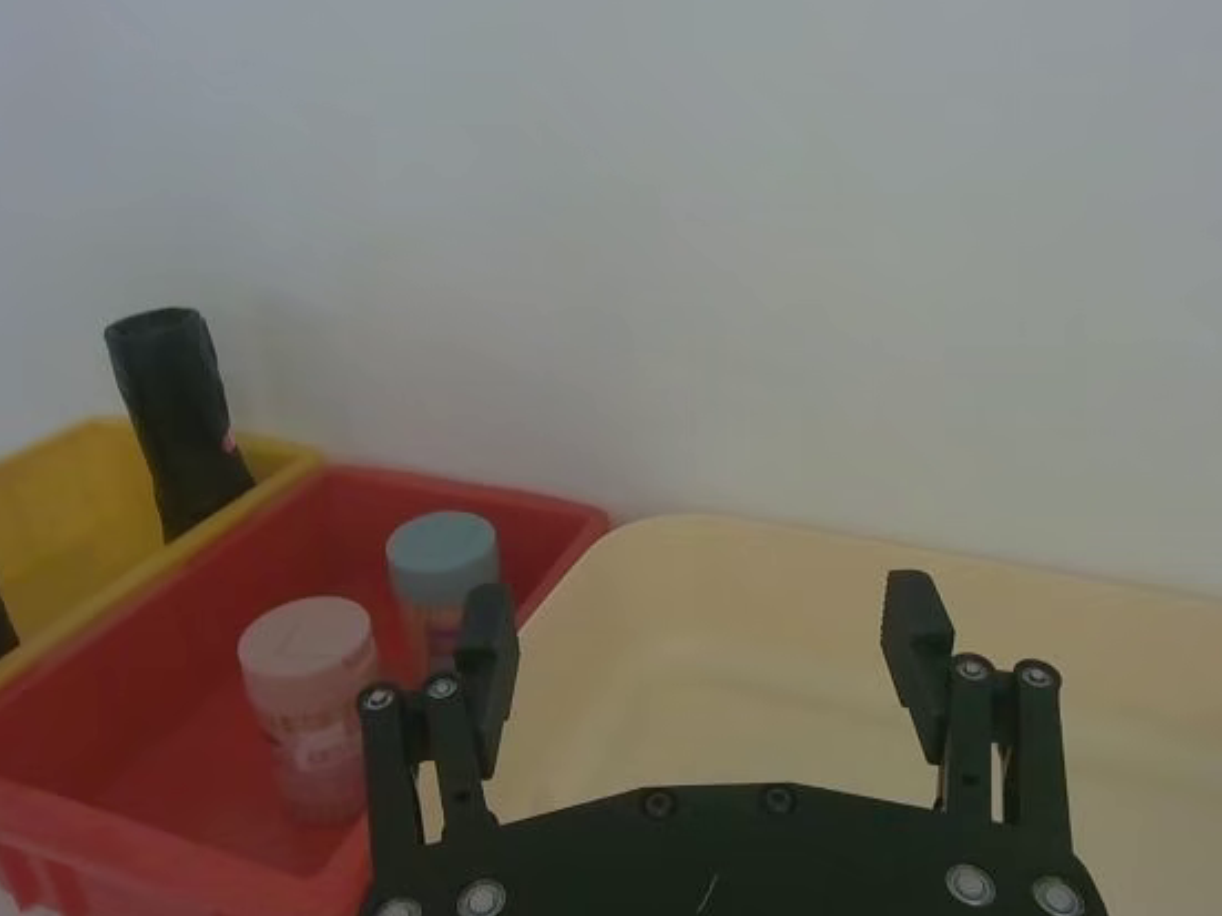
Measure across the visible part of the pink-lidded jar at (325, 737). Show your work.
Physical size ≈ 9.0 cm
Opposite edges: (296, 602), (344, 819)
Size in the image = √((344 - 296)² + (819 - 602)²) = 222 px
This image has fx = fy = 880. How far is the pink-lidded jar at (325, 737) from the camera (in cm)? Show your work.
Depth = focal length × physical size / size in the image = 880 × 9.0 / 222 = 35.7 cm
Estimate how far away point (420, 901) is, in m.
0.104
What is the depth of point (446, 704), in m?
0.145
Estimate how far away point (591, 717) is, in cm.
39.5
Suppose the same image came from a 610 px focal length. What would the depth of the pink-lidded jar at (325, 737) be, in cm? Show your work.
Depth = focal length × physical size / size in the image = 610 × 9.0 / 222 = 24.7 cm
